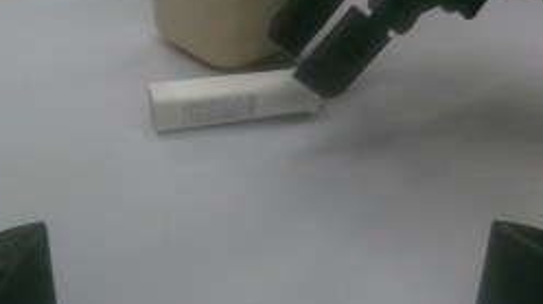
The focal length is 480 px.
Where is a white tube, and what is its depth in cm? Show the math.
Location: (204, 101)
Opposite edges: (231, 76), (237, 121)
Size in the image = √((237 - 231)² + (121 - 76)²) = 45 px
Actual size ≈ 2.3 cm
Distance from the camera = focal length × actual size / size in the image = 480 × 2.3 / 45 = 24.5 cm
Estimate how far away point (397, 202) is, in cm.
21.6
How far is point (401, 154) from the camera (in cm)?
24.3
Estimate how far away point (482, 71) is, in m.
0.316
